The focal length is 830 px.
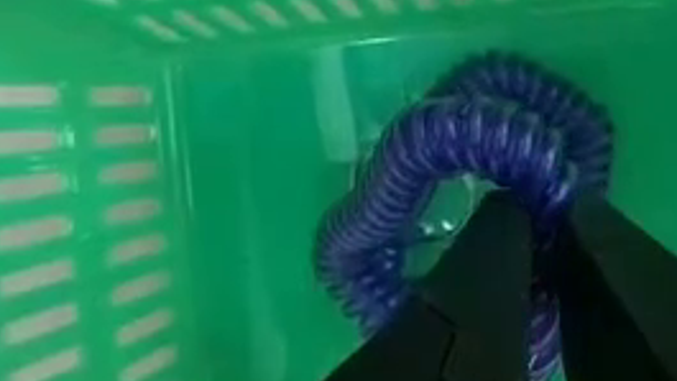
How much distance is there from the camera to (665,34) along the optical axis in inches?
5.80

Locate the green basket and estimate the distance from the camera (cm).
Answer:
(49, 44), 14.2 cm

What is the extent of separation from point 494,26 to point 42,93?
3.10 inches

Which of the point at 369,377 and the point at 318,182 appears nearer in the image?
the point at 369,377

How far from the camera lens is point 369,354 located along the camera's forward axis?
0.066m

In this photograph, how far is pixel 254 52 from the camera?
164 millimetres

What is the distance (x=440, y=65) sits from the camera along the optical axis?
15.8 centimetres

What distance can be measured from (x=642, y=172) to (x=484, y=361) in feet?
0.330

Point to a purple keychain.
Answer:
(456,159)

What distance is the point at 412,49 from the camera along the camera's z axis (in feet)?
0.520

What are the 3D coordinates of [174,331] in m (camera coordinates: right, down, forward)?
(-0.030, 0.026, 0.167)

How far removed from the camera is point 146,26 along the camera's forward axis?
14.9 cm

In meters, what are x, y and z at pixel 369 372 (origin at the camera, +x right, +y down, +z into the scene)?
(0.003, 0.013, 0.063)

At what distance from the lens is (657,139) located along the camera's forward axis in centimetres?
15.0

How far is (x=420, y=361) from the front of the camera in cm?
6.4

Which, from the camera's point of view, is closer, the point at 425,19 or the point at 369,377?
the point at 369,377

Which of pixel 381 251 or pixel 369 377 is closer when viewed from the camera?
pixel 369 377

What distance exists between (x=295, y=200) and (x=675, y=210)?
7.3 cm

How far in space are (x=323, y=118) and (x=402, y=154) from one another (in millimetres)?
31
